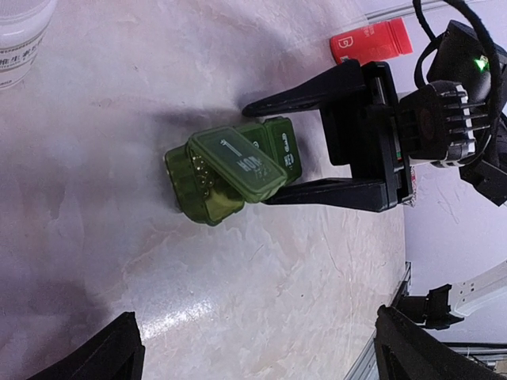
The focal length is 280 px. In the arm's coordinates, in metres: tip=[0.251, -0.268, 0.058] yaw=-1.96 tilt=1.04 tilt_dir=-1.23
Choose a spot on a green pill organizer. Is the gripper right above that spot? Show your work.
Green pill organizer: pixel (227, 166)
Going straight down, the gripper lands at: (174, 305)
Error right in the image: about -0.001 m
Error up in the image: about 0.063 m
Image right, in the arm's axes = (cos(yaw), sin(yaw)) = (cos(-1.96), sin(-1.96)) = (-0.379, -0.925)
Image up, in the arm's axes = (-sin(yaw), cos(yaw)) = (0.925, -0.379)
Move = error right * image right + error up * image up = -0.001 * (-0.379, -0.925) + 0.063 * (0.925, -0.379) = (0.059, -0.023) m
New position = tip + move = (0.251, -0.268) + (0.059, -0.023) = (0.310, -0.291) m
Distance to move = sqrt(0.059^2 + (-0.023)^2) = 0.063 m
Lined up (within 0.02 m)? 0.063 >= 0.02, so no
